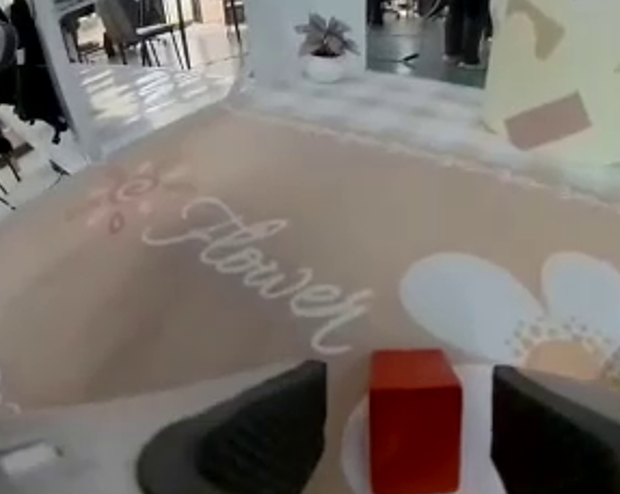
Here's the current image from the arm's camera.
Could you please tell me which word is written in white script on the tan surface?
Flower
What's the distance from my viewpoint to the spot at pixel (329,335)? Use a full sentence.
The distance between the lens and the spot at pixel (329,335) is 6.0 inches.
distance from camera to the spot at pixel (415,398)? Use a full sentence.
From the lens, the spot at pixel (415,398) is about 3.8 inches away.
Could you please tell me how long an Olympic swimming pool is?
An Olympic swimming pool is 50 metres long.
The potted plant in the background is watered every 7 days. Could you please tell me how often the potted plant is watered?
Every 7 days
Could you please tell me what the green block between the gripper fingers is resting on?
The block is red, not green.
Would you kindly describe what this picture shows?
A gripper's dark fingers are on either side of a small block above a tan surface decorated with lettering and flowers, with a potted plant and chairs in the background.
